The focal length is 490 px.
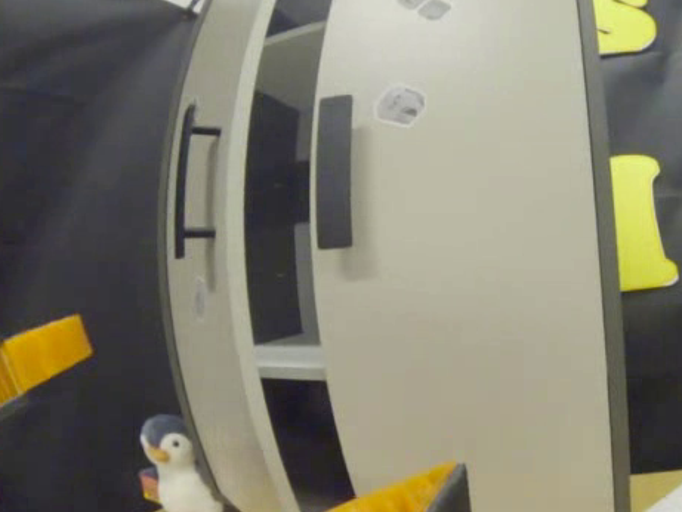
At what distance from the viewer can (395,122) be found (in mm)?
410

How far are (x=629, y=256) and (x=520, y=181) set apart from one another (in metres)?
0.526

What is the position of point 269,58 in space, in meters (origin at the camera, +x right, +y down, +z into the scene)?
(-0.129, -0.298, 0.613)

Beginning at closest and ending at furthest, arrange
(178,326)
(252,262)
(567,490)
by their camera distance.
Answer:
(567,490) < (178,326) < (252,262)

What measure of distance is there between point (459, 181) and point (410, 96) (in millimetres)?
102

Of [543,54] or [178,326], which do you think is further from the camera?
[178,326]

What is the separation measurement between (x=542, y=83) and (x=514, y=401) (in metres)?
0.313

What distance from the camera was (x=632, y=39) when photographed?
74.8cm

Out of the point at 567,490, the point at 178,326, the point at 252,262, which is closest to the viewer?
the point at 567,490

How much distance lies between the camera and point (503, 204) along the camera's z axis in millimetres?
367

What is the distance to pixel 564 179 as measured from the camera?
0.349 m

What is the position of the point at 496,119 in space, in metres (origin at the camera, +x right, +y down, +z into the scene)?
(0.123, -0.133, 0.373)

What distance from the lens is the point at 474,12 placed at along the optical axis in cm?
38.7

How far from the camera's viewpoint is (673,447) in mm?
687

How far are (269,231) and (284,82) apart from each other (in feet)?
0.863

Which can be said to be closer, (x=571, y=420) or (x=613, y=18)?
(x=571, y=420)

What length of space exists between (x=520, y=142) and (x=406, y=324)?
19.8 centimetres

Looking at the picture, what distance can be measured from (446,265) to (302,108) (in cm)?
56.1

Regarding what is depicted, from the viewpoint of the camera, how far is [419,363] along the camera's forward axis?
15.48 inches

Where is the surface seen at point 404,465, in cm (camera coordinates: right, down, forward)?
(4.2, 21.4, 39.8)

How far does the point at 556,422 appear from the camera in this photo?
34.5 centimetres

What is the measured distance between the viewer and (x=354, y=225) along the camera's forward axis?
42.1cm
